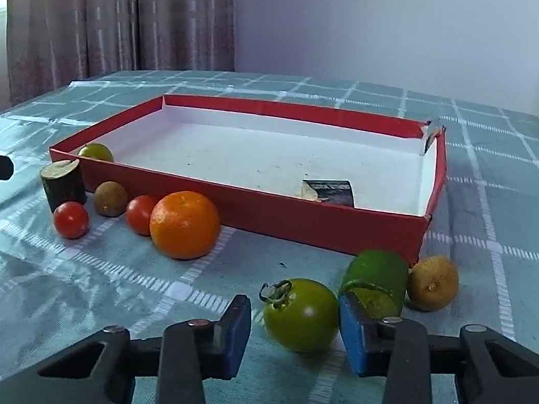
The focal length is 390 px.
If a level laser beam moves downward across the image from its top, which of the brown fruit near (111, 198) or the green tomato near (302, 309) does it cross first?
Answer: the brown fruit
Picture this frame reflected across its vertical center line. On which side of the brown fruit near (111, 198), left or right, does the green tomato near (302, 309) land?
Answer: left
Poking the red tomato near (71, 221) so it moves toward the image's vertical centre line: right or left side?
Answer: left
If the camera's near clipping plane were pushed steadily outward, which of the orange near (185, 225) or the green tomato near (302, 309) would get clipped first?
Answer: the green tomato
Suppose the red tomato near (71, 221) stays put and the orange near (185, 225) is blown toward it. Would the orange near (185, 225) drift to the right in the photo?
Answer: no
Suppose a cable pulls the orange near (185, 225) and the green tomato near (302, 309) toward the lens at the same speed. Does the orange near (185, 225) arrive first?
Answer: no
